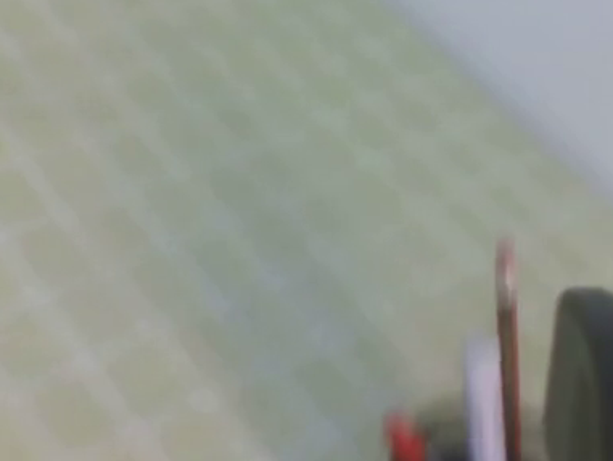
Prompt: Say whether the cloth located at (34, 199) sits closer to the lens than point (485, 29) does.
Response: Yep

